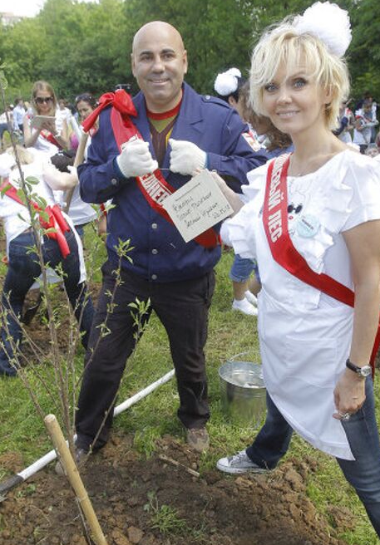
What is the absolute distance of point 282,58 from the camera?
1.66m

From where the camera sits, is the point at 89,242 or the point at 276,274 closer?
the point at 276,274

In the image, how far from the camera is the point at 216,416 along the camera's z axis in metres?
3.29

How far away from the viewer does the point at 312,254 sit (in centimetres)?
161

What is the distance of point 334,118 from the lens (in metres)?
1.78

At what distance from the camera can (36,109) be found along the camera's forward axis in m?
5.94

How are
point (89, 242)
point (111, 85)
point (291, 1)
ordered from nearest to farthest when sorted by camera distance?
point (89, 242), point (291, 1), point (111, 85)

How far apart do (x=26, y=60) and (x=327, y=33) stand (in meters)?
48.4

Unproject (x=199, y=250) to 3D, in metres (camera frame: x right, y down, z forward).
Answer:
(0.05, -0.12, 2.54)

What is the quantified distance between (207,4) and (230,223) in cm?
2380

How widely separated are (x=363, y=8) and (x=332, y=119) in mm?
8980

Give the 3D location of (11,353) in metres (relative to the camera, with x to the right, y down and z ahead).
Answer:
(-1.47, 0.67, 3.80)

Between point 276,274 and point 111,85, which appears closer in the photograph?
point 276,274

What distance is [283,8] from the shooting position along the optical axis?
17.3 m

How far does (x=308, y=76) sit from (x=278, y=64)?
0.37 ft

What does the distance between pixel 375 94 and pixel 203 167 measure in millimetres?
12762

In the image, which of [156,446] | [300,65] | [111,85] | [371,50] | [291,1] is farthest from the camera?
[111,85]

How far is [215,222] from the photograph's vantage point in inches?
86.4

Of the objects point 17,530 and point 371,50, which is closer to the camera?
point 17,530

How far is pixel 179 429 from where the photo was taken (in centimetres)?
316

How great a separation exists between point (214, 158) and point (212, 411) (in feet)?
6.03

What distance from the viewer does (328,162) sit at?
5.48ft

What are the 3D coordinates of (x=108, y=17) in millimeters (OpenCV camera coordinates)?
(-7344, -22938, 43043)
